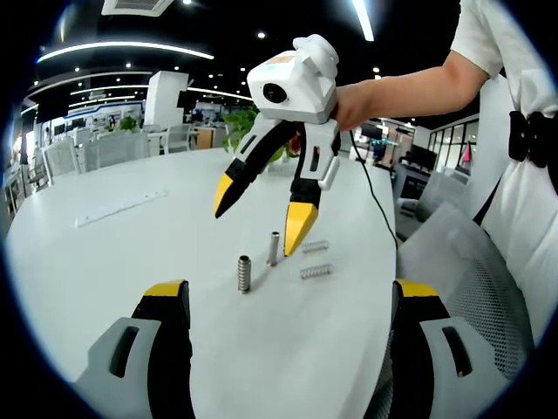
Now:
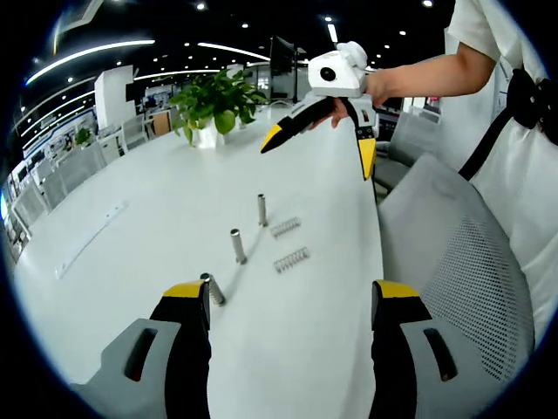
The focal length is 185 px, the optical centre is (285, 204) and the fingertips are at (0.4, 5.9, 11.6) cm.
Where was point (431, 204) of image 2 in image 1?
[444, 247]
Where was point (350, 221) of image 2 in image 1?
[372, 254]
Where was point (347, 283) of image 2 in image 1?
[363, 300]
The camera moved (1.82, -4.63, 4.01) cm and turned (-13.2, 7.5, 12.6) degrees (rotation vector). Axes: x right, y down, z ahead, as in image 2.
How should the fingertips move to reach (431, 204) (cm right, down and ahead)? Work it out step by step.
Match in image 1: (444, 247)
Lens distortion: large, but it mostly cancels out here
With the camera's turn undone = (444, 247) rotated by (13.2, -7.5, -12.6) degrees = (406, 172)
Disparity in y = 172 − 204 = -32 px
Pixels from centre = 172 − 204 = -32 px
Depth = (focal length × move down − pixels from centre × move ahead) / disparity = (185 × (-4.63) − (-32) × 4.01) / (-32) = (-856.55 − (-128.32)) / (-32) = -728.23 / (-32) = 22.8 cm
Right of the camera ≈ 23.2 cm
Down from the camera ≈ 0.1 cm
Offset = (right, down, depth) − fingertips = (23.2, 0.1, 22.8) − (0.4, 5.9, 11.6) = (22.8, -5.8, 11.2) cm
If I closed now, would that point be between the fingertips? no
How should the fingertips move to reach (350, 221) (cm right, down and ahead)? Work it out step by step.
Match in image 1: (372, 254)
Lens distortion: too large to triangulate
Depth by eye ≈ 32.5 cm
Right of the camera ≈ 12.0 cm
Down from the camera ≈ 3.1 cm
Offset = (right, down, depth) − fingertips = (12.0, 3.1, 32.5) − (0.4, 5.9, 11.6) = (11.6, -2.8, 20.9) cm
If I closed now, would that point be between the fingertips? no
